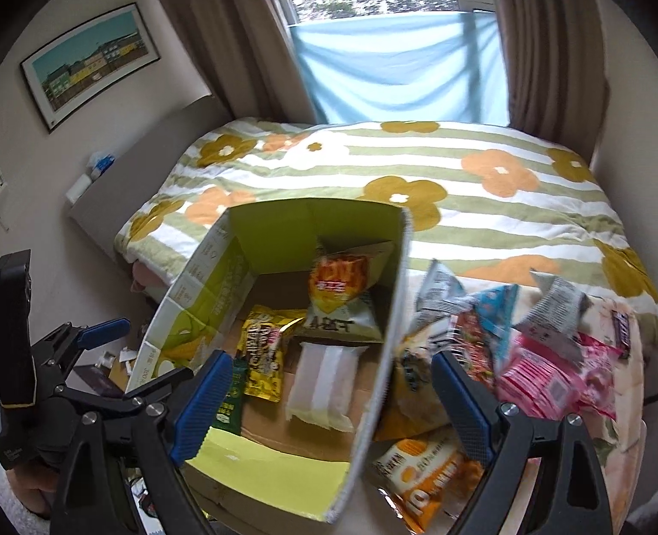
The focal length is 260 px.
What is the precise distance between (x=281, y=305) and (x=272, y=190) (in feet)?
2.185

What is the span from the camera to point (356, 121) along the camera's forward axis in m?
1.379

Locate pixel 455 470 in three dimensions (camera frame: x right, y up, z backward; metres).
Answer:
(0.105, -0.165, -0.149)

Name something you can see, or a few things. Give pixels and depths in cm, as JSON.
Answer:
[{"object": "orange bag", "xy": [419, 475], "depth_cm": 15.9}, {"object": "flowered bedspread", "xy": [458, 179], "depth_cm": 73.5}, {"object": "white pack", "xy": [320, 385], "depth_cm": 26.0}]

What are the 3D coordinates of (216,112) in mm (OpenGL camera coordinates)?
(-664, 934, -1268)

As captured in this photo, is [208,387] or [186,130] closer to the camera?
[208,387]

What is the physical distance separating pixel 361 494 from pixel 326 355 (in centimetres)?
16.8

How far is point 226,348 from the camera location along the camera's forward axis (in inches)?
13.93

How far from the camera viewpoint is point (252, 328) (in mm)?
326

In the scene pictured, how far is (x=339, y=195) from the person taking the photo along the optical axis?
806 millimetres

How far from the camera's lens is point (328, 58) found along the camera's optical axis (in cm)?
109.2

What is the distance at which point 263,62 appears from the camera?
1079 mm

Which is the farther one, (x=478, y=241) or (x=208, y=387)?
(x=478, y=241)

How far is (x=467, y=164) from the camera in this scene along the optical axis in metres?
0.763

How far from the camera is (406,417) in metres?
0.202

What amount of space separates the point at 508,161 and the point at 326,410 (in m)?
0.970

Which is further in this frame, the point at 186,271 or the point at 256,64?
the point at 256,64

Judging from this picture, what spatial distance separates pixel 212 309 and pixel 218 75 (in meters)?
1.458
